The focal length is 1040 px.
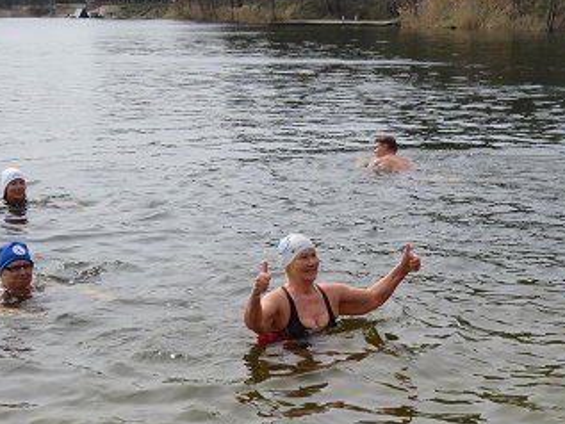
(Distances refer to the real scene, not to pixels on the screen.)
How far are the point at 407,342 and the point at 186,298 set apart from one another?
2.84 meters

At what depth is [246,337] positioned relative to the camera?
10316 mm

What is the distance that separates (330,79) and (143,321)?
30.7 meters

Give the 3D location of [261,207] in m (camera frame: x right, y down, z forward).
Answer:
(-0.33, -0.07, 16.43)

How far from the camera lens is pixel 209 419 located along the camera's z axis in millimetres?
8353

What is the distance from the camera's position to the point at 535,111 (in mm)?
28175

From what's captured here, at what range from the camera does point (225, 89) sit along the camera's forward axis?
37557 millimetres

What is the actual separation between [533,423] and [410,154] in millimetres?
13625

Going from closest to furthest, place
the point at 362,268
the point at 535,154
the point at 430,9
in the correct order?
the point at 362,268 → the point at 535,154 → the point at 430,9

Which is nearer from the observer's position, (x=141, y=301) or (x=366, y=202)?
(x=141, y=301)

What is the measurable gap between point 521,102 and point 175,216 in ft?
55.9

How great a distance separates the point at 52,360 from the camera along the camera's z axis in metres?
9.81

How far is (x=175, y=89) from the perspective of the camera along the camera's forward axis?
38.2 meters

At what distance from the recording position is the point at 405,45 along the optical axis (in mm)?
61368

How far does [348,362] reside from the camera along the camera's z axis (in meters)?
9.55

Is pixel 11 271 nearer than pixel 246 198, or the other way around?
pixel 11 271

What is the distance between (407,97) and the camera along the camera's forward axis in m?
33.0

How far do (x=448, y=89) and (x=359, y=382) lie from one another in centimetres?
2687

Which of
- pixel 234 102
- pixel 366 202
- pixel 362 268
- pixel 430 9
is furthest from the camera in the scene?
pixel 430 9

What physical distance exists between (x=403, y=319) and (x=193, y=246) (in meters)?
4.18

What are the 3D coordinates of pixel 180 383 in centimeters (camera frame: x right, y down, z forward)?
(-88, 150, 913)

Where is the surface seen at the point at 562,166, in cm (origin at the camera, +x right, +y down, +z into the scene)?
(524, -85, 1934)

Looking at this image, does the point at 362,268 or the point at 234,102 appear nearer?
the point at 362,268
